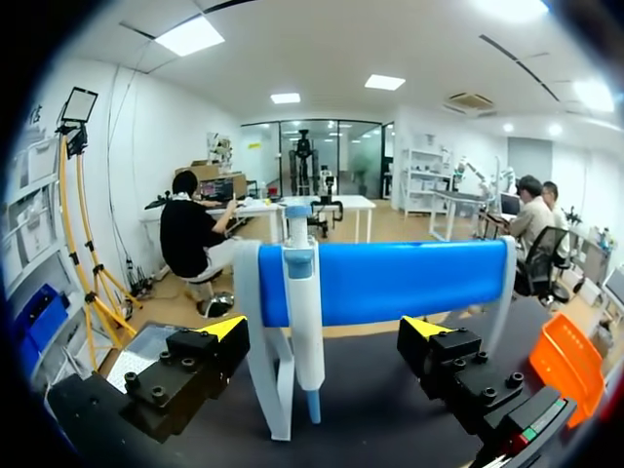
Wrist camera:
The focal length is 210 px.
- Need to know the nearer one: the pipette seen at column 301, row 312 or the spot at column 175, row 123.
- the pipette seen at column 301, row 312
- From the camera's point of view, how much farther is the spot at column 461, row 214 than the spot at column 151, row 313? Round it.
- approximately 284 centimetres
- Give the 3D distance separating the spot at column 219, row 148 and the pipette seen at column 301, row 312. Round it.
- approximately 472 centimetres
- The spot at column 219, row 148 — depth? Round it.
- approximately 373 centimetres
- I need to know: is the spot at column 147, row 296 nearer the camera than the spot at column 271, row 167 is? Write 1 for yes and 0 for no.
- 1
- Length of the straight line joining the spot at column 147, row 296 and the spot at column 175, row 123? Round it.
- approximately 250 centimetres
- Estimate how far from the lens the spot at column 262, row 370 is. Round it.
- approximately 16 centimetres
